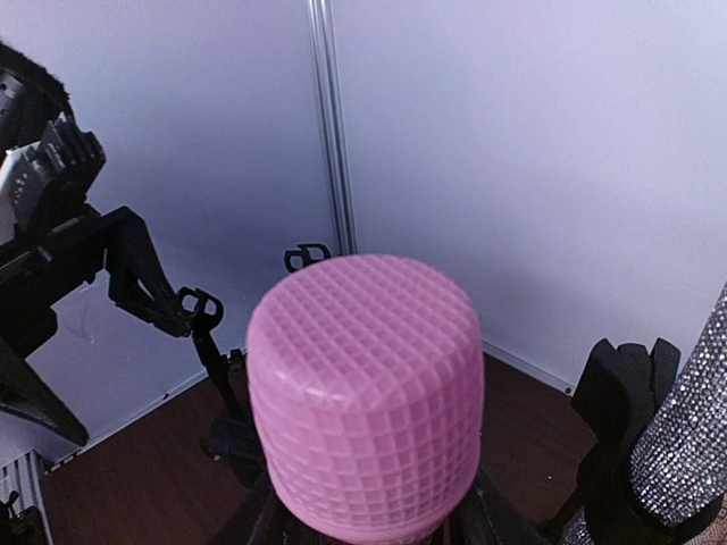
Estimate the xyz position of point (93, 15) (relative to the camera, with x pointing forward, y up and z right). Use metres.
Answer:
(0.326, 0.322, -0.349)

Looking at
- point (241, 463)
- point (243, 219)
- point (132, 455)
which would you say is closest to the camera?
point (241, 463)

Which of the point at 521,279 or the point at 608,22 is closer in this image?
the point at 608,22

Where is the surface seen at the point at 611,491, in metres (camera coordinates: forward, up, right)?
(0.106, -0.081, 0.089)

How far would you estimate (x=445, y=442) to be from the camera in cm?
5.4

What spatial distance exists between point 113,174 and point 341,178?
1.325 feet

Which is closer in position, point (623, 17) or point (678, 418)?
point (678, 418)

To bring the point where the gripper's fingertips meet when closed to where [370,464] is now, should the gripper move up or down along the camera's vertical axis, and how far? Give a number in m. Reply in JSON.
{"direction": "up", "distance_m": 0.027}

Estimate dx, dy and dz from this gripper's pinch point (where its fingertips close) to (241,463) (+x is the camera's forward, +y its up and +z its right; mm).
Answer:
(176, -99, -103)

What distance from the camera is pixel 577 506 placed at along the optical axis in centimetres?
18.7

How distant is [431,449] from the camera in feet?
0.173

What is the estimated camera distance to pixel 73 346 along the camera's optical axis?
46.0 centimetres

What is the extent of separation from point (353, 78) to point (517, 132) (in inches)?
11.69

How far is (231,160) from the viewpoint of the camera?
1.827 feet

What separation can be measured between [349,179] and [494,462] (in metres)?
0.537

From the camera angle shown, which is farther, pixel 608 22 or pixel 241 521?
pixel 608 22

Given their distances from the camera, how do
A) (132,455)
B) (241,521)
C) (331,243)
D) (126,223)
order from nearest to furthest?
(241,521)
(126,223)
(132,455)
(331,243)

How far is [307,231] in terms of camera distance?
71.5 cm

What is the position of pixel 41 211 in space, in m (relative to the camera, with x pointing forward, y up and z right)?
(0.125, 0.025, -0.143)

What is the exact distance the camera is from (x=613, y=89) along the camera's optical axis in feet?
1.051

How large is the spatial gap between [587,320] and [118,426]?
0.775 meters

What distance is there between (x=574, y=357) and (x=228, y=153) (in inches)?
23.85

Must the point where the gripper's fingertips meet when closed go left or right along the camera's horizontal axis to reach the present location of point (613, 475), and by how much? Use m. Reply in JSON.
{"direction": "right", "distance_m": 0.088}

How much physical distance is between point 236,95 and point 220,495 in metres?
0.563

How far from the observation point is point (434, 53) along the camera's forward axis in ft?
1.510

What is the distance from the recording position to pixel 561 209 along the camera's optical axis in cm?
43.6

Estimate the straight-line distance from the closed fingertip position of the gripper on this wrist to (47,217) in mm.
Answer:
175
